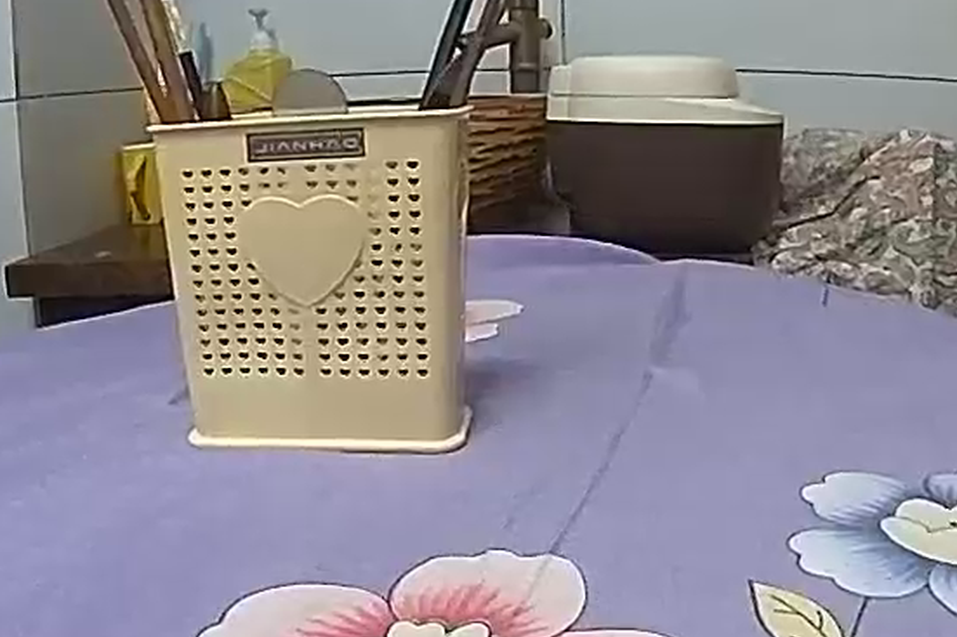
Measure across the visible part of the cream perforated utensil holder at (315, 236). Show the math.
Real size: about 13.3 cm
Edges: (174, 282), (461, 278)
Size in the image = sqrt((461 - 174)^2 + (282 - 278)^2) = 287 px
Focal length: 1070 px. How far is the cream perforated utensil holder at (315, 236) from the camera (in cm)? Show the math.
Depth = focal length * real size / size in the image = 1070 * 13.3 / 287 = 49.6 cm
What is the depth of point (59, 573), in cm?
37.7
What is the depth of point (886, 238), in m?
0.95
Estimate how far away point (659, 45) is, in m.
1.39
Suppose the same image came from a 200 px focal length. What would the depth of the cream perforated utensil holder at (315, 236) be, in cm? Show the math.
Depth = focal length * real size / size in the image = 200 * 13.3 / 287 = 9.3 cm
